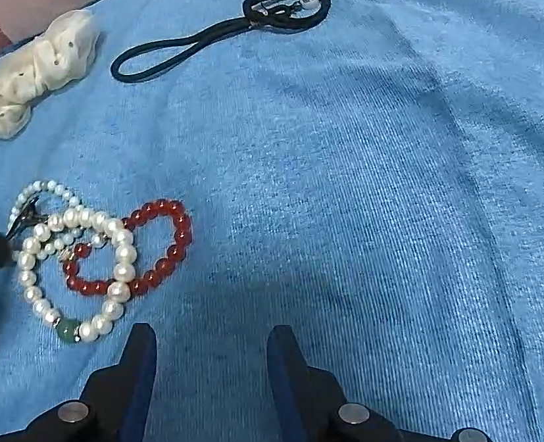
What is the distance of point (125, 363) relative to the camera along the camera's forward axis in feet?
0.299

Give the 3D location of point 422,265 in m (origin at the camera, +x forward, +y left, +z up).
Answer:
(0.139, -0.055, -0.016)

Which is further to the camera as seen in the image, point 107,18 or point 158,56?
point 107,18

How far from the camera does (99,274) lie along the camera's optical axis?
178mm

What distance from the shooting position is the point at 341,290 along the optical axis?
0.475ft

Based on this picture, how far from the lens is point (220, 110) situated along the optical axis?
0.210 meters

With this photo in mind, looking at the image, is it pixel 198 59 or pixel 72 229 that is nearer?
pixel 72 229

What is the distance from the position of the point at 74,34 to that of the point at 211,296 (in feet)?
0.790

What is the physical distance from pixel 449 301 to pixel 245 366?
7.6 centimetres

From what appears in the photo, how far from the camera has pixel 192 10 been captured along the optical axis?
0.920 ft

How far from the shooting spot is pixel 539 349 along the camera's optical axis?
4.28 inches

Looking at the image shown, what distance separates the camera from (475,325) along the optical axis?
0.400ft

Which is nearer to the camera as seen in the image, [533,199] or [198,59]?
[533,199]

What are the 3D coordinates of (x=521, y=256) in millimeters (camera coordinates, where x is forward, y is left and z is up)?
(126, -91, -12)

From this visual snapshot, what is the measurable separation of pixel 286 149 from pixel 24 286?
150mm

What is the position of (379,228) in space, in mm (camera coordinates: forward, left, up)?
(152, -41, -3)

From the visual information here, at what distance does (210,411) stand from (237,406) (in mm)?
11

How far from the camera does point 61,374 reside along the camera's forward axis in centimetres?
15.7

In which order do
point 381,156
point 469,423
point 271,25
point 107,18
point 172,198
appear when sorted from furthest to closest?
1. point 107,18
2. point 271,25
3. point 172,198
4. point 381,156
5. point 469,423

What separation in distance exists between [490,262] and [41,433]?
0.469 feet

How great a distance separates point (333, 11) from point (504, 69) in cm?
11.4

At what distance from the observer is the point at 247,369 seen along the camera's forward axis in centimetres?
13.9

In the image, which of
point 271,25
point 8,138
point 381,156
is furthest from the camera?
point 8,138
